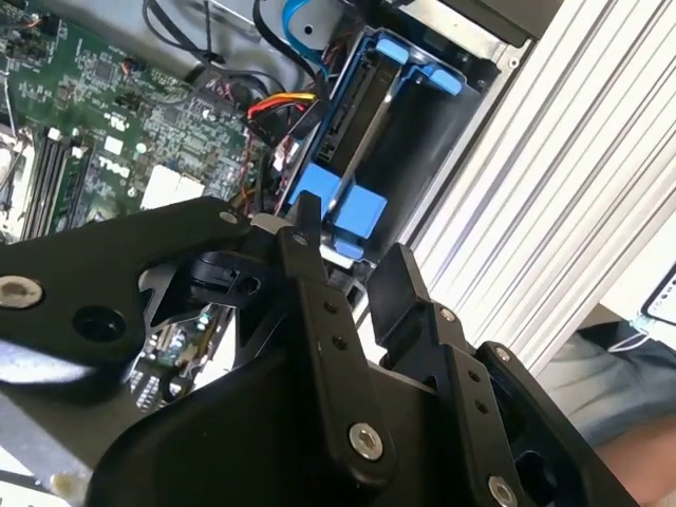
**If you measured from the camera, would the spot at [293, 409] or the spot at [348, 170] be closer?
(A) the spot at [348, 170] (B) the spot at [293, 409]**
B

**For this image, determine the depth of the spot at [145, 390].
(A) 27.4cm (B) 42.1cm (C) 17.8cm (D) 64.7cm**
B

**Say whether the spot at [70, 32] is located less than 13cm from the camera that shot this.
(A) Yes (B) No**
B

